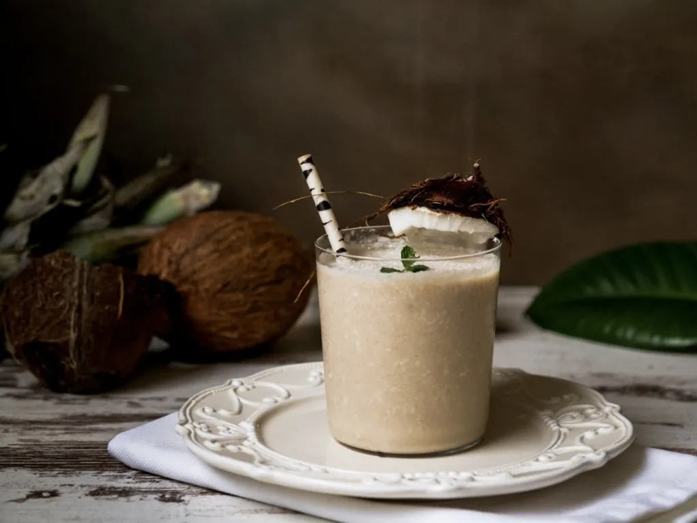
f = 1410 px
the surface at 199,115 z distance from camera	108.3 cm.
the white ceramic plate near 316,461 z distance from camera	64.5 cm.
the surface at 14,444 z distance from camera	71.5 cm.
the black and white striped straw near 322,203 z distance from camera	67.9 cm.
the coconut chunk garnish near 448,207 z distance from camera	65.8 cm.
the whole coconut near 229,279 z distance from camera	85.3 cm.
